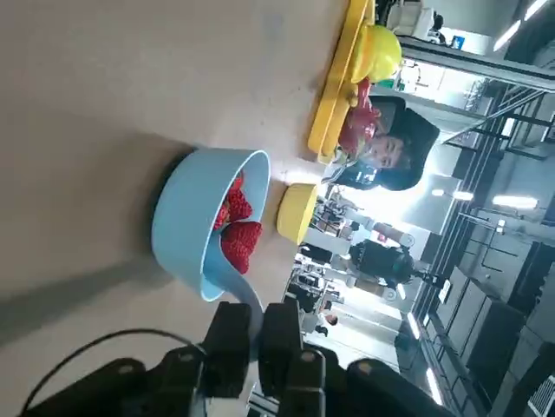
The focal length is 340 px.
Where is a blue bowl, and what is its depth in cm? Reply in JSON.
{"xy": [195, 190], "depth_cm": 20.5}
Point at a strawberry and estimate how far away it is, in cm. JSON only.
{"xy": [239, 208], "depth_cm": 27.7}
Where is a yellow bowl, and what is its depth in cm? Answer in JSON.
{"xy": [299, 199], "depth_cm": 57.8}
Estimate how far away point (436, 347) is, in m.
6.032
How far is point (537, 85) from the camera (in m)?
0.901
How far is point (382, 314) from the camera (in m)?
6.901
